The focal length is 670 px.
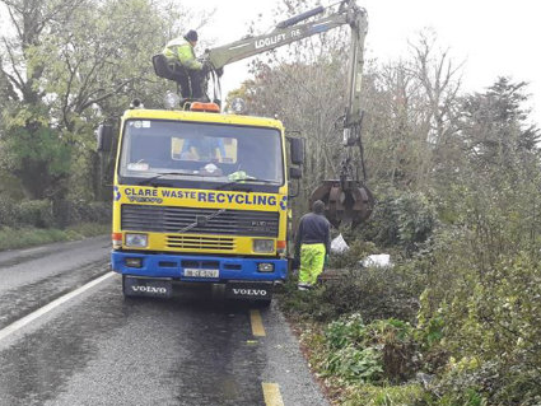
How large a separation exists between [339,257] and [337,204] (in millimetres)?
1119

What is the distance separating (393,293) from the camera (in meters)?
8.72

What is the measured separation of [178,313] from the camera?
9.00 metres

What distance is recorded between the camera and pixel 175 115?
9375 millimetres

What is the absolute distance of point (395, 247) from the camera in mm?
14664

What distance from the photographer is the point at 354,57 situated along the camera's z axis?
1328 cm

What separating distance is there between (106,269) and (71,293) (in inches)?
146

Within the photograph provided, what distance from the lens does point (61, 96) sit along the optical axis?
25.7m

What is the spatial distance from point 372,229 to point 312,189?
9.42 feet

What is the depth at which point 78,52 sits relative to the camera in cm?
2419

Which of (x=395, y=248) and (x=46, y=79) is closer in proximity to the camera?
(x=395, y=248)

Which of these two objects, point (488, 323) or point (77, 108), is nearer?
point (488, 323)

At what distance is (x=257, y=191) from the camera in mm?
8905

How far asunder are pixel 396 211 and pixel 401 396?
1007 cm

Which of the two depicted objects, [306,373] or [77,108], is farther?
[77,108]

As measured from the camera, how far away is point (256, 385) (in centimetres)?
578

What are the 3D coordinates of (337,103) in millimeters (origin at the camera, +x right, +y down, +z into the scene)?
(1869, -2750, 18515)

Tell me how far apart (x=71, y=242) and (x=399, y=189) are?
39.6 feet

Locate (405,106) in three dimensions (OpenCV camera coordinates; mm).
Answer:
(4319, -3097, 21402)

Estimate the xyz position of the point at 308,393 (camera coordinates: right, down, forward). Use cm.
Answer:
(32, 159, 561)

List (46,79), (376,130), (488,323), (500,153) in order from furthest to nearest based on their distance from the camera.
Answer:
(46,79) > (376,130) > (500,153) > (488,323)

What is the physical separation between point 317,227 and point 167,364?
15.6ft

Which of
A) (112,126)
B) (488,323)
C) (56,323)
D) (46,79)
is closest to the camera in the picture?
(488,323)
